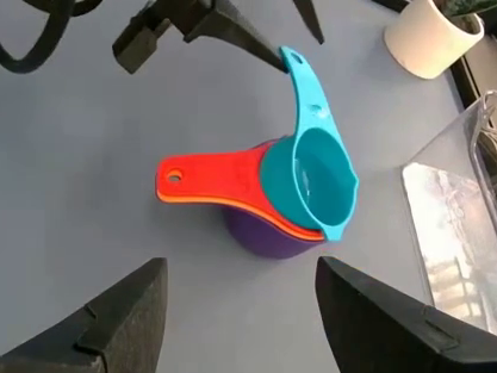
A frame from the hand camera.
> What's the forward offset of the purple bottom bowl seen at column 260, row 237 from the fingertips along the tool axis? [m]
Roughly 0.169 metres.
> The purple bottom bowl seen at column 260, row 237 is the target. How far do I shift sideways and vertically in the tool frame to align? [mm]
Move 21 millimetres to the right and 61 millimetres down.
